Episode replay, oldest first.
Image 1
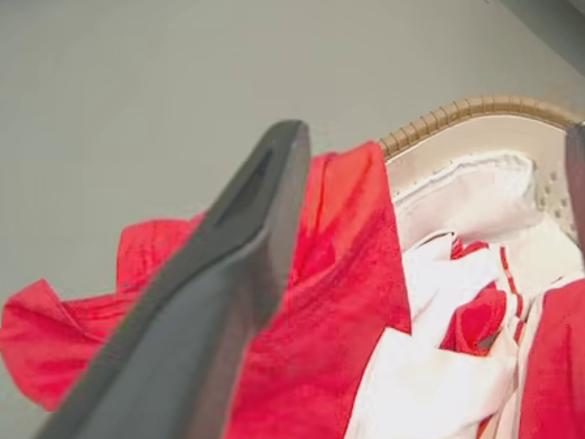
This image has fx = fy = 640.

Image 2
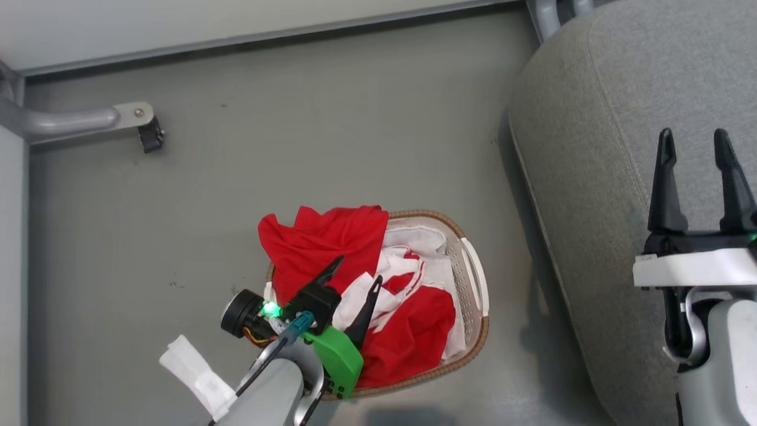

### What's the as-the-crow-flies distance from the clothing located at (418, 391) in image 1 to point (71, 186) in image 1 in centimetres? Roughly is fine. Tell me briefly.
roughly 34 cm

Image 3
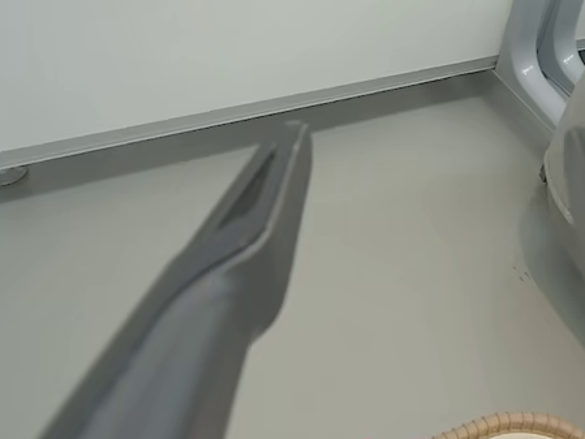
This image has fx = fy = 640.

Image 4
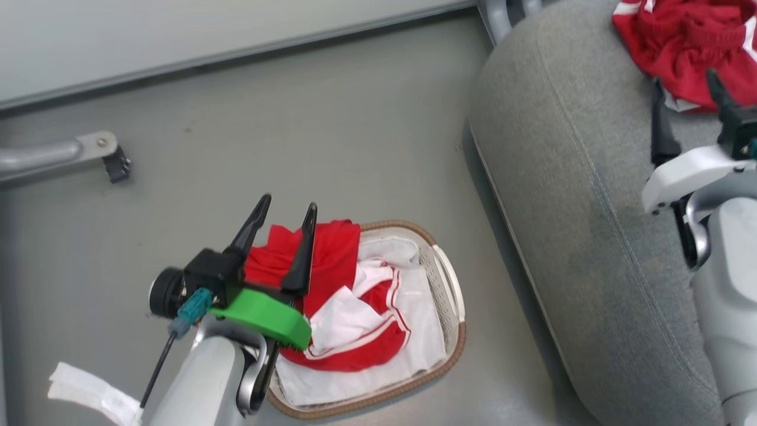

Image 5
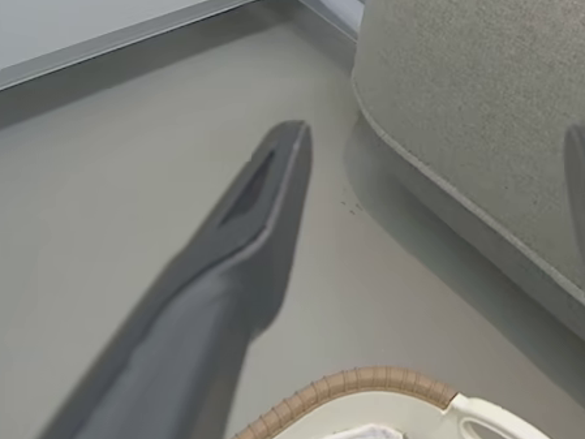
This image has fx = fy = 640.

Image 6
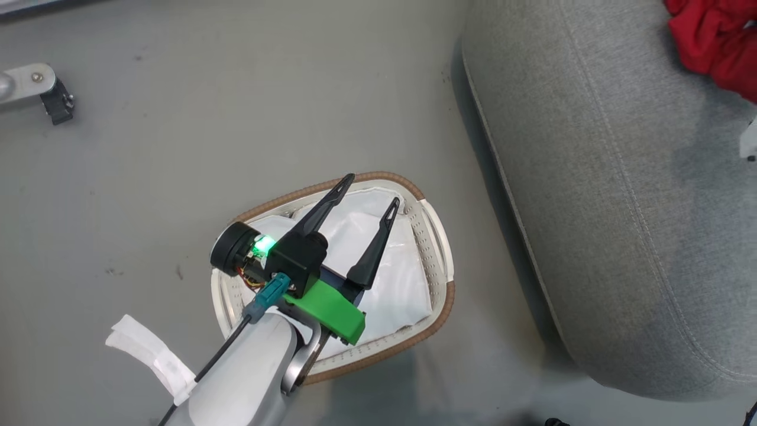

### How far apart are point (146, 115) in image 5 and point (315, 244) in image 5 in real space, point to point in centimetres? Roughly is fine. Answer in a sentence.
They're about 24 cm apart.

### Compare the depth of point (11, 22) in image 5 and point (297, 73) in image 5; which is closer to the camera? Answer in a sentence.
That would be point (11, 22) in image 5.

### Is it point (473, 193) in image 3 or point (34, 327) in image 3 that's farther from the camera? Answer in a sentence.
The farther one is point (473, 193) in image 3.

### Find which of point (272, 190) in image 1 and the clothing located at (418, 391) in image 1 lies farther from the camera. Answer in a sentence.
That would be the clothing located at (418, 391) in image 1.

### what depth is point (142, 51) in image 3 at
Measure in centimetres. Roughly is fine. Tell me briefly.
60 cm.

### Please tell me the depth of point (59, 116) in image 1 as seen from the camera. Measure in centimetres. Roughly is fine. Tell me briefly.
About 58 cm from the camera.

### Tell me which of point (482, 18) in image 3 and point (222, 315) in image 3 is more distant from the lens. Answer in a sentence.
Point (482, 18) in image 3 lies farther out.

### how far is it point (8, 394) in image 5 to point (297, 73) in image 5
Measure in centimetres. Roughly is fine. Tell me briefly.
About 43 cm apart.

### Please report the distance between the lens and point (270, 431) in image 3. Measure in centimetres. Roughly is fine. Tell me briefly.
54 cm from the camera.

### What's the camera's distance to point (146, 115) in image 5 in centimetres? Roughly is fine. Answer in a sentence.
It's about 68 cm away.

